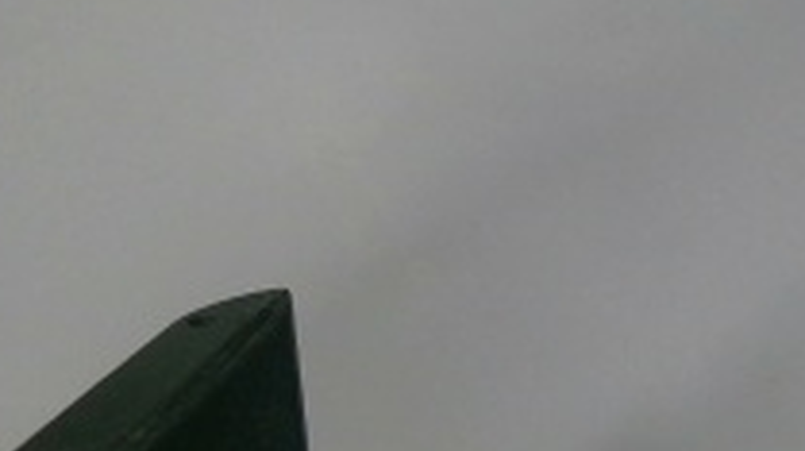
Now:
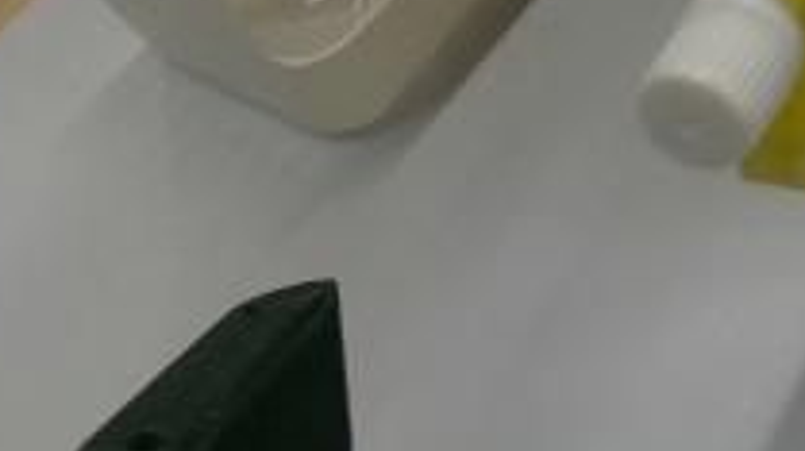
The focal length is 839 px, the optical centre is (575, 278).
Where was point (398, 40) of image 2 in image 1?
out of view
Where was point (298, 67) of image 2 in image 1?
out of view
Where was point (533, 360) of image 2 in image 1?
[731, 124]
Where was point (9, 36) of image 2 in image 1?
out of view
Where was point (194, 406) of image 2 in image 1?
on the gripper
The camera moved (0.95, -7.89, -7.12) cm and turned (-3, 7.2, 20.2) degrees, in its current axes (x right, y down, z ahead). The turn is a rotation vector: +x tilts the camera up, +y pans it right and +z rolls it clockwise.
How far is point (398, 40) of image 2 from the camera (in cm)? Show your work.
In image 1: out of view, so can't triangulate
Estimated depth ≈ 29.8 cm
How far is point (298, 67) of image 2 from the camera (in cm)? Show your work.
In image 1: out of view, so can't triangulate
Estimated depth ≈ 27.6 cm
